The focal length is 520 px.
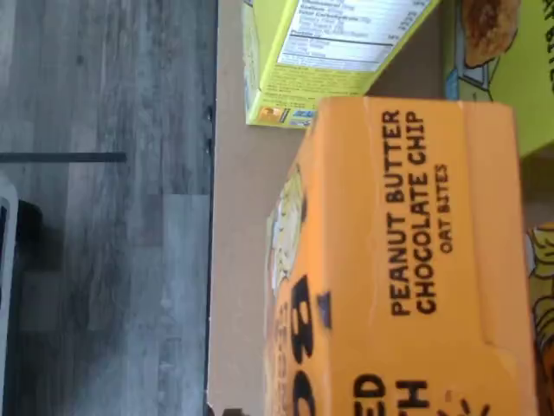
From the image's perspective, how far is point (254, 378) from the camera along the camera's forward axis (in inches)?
9.61

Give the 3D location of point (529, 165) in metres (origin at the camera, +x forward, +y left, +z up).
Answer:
(0.220, -0.102, 0.022)

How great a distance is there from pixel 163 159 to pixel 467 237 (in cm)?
92.7

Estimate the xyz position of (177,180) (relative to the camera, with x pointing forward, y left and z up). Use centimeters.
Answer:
(98.6, 20.1, 6.9)

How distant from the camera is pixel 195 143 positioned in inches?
39.54

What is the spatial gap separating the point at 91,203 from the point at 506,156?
0.939m

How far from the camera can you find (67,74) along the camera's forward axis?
39.93 inches

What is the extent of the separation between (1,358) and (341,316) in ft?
2.257

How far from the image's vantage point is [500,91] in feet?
0.747

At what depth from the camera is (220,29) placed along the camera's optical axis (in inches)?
11.09

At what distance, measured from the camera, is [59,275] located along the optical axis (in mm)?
935

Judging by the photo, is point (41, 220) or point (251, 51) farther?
point (41, 220)

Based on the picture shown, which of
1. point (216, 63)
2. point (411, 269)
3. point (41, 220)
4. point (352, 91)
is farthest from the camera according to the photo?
point (41, 220)

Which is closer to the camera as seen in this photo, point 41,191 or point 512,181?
point 512,181

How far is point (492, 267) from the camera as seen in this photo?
0.112 m

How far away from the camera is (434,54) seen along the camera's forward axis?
11.53 inches

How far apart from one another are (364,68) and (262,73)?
42 millimetres

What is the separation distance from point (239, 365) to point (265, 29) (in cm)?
14.9

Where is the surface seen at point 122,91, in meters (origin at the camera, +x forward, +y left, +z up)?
(1.014, 0.313, 0.243)

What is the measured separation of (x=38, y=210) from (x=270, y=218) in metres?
0.751

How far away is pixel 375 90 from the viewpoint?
28.4cm

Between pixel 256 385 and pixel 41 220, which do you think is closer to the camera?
pixel 256 385

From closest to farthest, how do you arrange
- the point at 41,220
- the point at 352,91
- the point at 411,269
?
the point at 411,269 < the point at 352,91 < the point at 41,220
